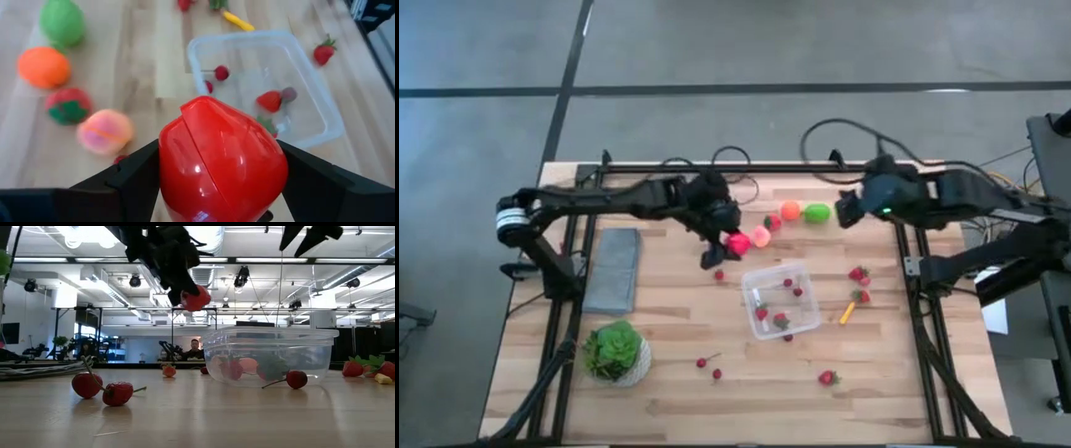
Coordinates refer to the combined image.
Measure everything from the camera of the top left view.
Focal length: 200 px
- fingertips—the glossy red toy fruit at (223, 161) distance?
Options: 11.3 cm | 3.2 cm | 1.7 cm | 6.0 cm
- 3.2 cm
